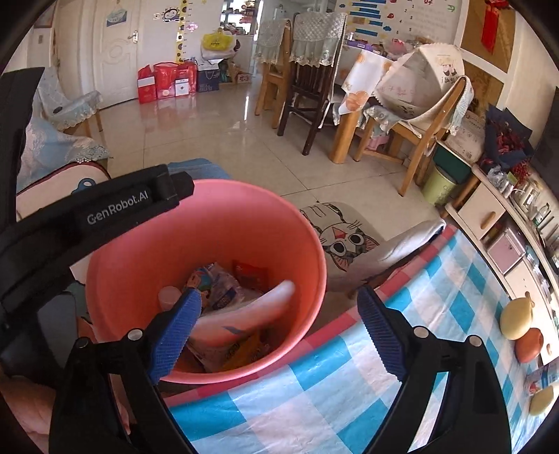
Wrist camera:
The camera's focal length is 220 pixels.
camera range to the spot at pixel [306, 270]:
19.8 centimeters
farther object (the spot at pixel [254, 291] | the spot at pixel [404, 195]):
the spot at pixel [404, 195]
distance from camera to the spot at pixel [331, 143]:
153.4 centimeters
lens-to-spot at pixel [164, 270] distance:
26.5 centimeters
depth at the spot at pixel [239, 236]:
28.0 centimeters
